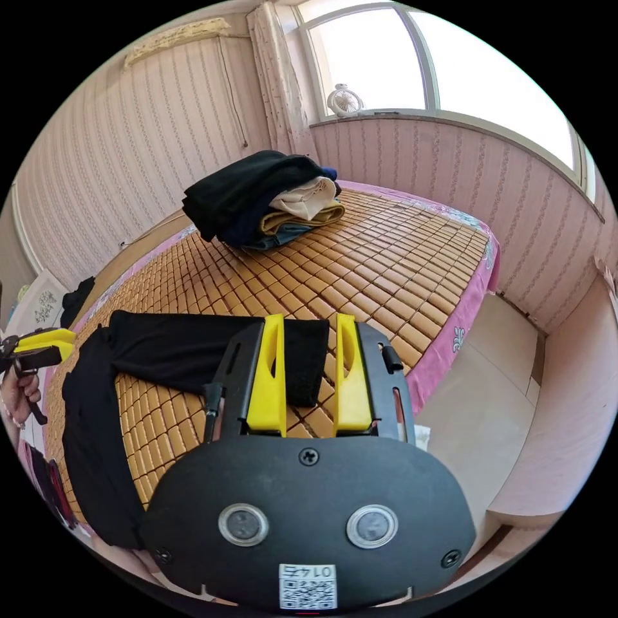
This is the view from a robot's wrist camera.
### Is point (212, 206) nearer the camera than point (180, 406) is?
no

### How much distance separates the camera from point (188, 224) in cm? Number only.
69.7

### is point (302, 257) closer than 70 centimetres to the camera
yes

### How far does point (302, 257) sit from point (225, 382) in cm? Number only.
29.2

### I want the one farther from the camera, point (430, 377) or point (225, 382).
point (430, 377)

